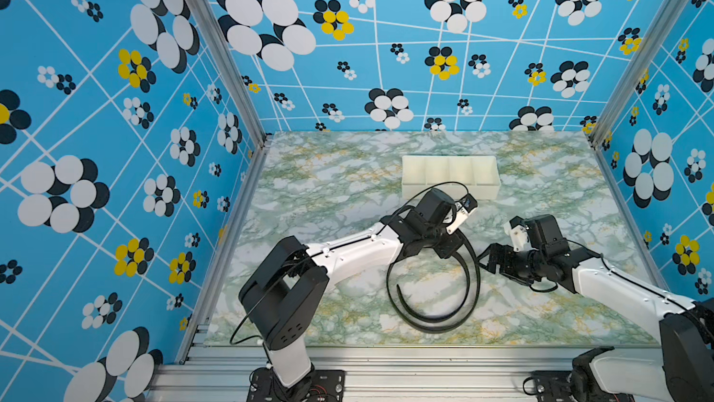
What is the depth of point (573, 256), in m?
0.652
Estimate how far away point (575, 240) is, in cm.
98.3
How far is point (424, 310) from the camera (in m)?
0.862
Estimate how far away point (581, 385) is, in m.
0.659
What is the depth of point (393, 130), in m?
1.257
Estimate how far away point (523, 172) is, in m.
1.135
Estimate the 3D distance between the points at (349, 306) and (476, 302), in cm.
31.3
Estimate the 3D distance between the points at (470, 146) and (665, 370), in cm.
83.0
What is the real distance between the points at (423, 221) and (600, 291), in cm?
31.9
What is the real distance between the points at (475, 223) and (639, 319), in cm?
53.4
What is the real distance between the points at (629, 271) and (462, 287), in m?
0.436
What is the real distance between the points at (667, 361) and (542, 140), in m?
0.863
